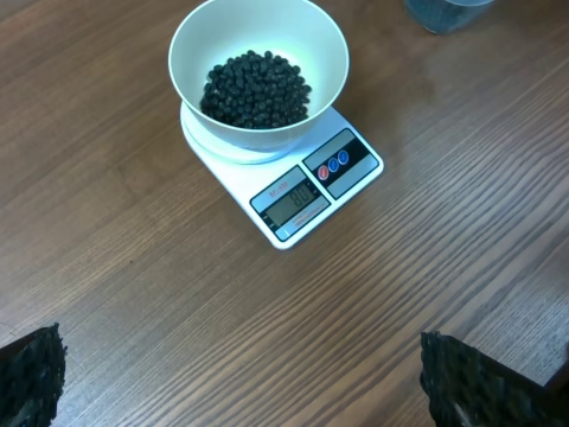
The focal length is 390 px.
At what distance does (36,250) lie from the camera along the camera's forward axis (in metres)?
0.377

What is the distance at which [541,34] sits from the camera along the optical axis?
51.9 centimetres

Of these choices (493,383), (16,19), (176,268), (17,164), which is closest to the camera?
(493,383)

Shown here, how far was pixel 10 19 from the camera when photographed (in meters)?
0.471

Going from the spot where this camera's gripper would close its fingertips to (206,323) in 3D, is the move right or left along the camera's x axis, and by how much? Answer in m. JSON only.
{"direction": "left", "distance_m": 0.067}

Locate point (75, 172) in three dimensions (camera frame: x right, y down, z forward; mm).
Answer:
(-234, -46, 409)

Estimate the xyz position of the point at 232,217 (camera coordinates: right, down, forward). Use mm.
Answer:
(-56, 4, 406)

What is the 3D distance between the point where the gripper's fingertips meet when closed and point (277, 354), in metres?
0.288

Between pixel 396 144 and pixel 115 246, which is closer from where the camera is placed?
pixel 115 246

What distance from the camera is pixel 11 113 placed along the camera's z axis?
427mm

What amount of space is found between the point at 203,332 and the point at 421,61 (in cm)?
41.2

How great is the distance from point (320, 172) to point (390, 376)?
209mm

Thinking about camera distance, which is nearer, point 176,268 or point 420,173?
point 176,268

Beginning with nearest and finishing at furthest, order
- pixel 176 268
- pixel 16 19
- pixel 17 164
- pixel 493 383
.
pixel 493 383
pixel 176 268
pixel 17 164
pixel 16 19

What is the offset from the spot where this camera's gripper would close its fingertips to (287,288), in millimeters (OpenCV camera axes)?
(11, 41, 292)

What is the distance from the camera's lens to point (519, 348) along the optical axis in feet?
1.271

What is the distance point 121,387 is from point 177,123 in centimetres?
28.3

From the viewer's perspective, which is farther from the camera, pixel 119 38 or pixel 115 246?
pixel 119 38

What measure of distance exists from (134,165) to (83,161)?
5.9 cm

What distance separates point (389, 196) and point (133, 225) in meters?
0.276

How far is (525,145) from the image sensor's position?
0.463 m

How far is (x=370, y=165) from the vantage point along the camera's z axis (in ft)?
1.370

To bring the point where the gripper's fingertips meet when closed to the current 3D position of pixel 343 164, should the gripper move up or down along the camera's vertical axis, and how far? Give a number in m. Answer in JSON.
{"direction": "up", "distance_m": 0.086}

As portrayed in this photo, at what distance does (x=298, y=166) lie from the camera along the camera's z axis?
40.6 centimetres

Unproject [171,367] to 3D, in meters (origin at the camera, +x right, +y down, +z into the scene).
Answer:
(-0.107, 0.145, 0.353)

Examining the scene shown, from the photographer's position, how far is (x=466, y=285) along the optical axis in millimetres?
403

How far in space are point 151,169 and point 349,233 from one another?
0.743 ft
